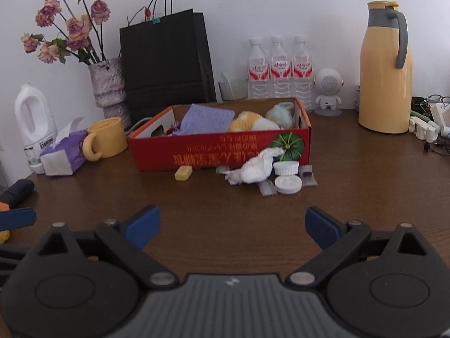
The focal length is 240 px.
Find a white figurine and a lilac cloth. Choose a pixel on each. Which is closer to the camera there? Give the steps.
White figurine: at (327, 80), depth ≈ 60.3 cm
Lilac cloth: at (201, 119), depth ≈ 49.6 cm
Comparison: 49.6 < 60.3
Closer: lilac cloth
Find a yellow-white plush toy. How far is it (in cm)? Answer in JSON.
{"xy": [249, 121], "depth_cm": 49.1}
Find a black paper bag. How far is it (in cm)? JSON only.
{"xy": [167, 68], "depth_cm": 61.7}
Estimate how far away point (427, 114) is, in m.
0.509
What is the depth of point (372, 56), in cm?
45.1
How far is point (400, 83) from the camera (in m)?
0.425
